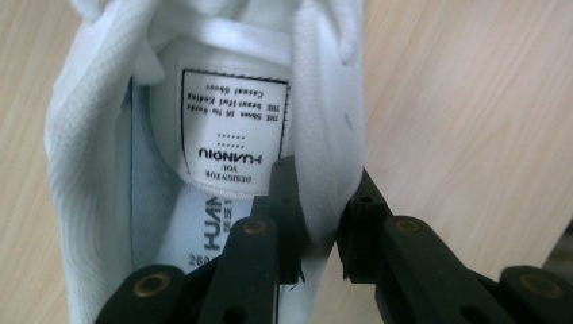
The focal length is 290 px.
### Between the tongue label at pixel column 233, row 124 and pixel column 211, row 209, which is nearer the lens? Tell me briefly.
The tongue label at pixel column 233, row 124, by the look of it.

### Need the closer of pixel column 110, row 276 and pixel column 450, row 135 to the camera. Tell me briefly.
Pixel column 110, row 276 is closer.

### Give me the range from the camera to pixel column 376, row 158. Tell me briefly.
Somewhere near 7 inches.

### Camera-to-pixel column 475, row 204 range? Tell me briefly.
Maybe 7 inches.

